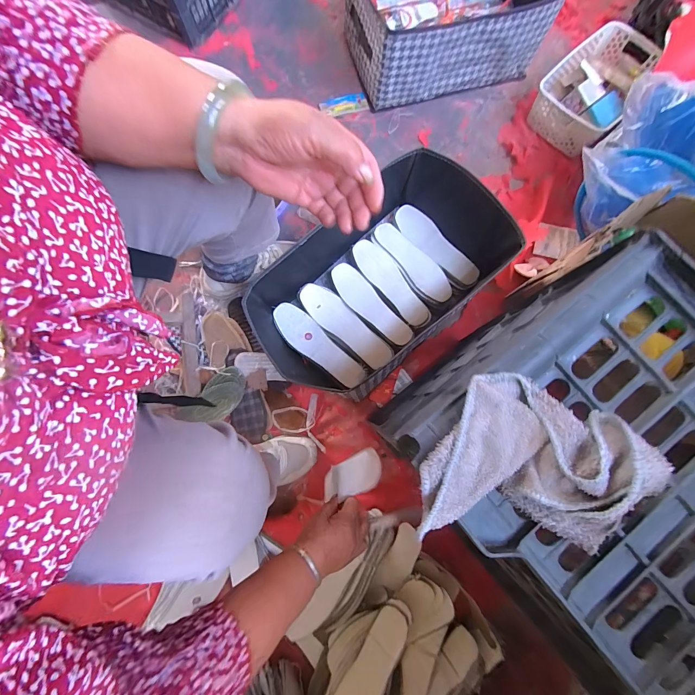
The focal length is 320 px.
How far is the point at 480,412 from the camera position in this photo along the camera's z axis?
0.228 metres

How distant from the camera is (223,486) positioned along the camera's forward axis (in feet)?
0.838

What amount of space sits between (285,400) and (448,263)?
487 mm

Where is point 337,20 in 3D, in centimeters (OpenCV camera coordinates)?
(-2.6, -88.2, 87.4)

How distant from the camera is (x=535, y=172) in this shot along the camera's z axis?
0.826m

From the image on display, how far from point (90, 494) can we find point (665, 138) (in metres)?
0.932

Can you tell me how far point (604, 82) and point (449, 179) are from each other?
0.509 metres

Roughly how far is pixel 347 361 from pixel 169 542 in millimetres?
455

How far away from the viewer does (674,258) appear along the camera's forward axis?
0.261m

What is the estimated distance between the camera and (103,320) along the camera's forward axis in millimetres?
211

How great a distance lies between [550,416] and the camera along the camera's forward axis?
0.223 meters

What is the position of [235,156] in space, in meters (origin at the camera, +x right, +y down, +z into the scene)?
(-0.089, -0.153, 0.260)

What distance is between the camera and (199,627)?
0.317 metres

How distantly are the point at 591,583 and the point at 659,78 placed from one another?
2.670ft

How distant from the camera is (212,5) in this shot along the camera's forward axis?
895 mm

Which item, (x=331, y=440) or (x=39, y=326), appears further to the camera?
(x=331, y=440)

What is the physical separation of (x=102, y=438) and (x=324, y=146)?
256mm

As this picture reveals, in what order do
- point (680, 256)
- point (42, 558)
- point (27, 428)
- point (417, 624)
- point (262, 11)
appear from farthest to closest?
1. point (262, 11)
2. point (417, 624)
3. point (680, 256)
4. point (42, 558)
5. point (27, 428)

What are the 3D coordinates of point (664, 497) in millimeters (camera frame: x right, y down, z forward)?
(230, 109, 235)

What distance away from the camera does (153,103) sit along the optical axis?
24.0 centimetres

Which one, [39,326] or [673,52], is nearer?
[39,326]

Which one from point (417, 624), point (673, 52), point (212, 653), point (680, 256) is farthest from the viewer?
point (673, 52)

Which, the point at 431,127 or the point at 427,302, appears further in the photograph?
the point at 431,127
